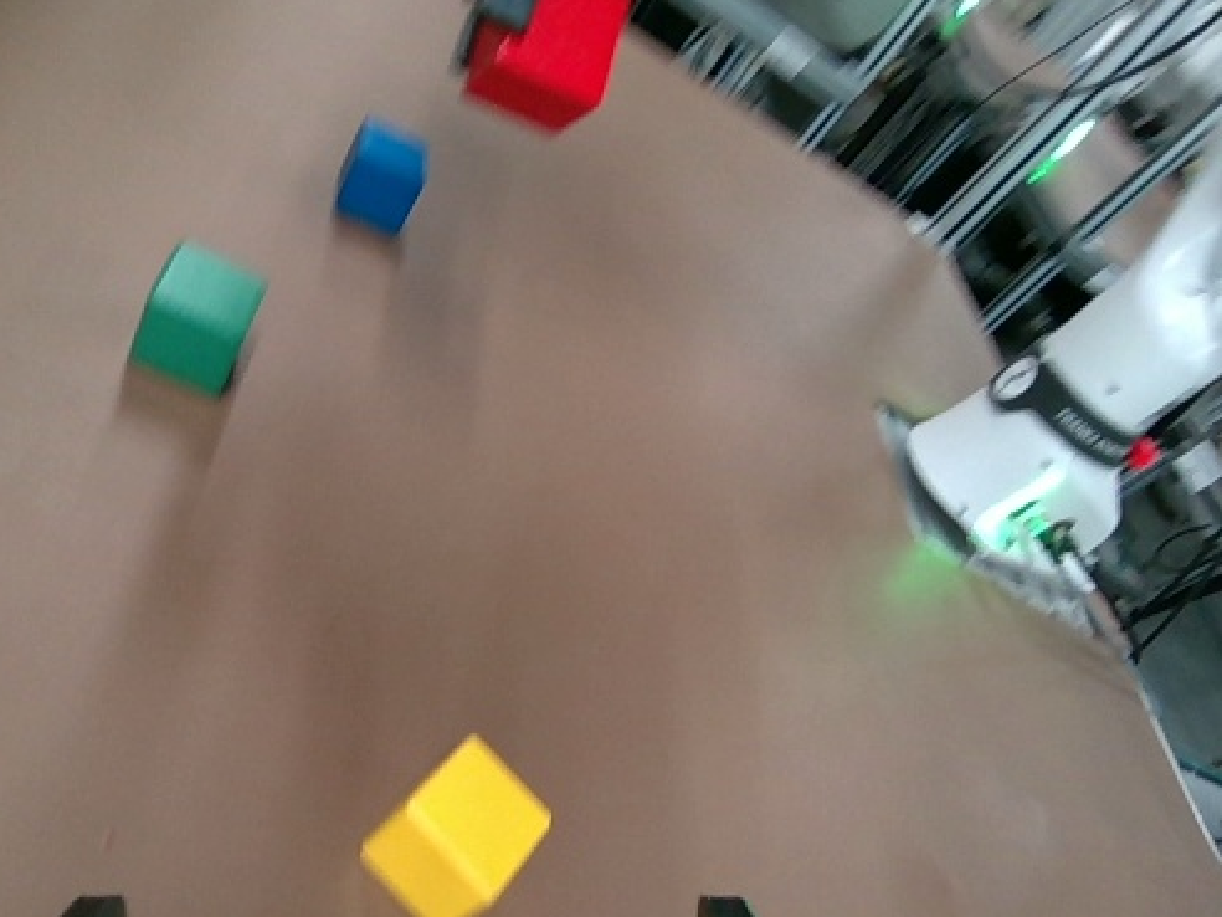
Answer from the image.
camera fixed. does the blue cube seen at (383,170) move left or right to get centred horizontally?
right

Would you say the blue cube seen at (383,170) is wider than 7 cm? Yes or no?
No

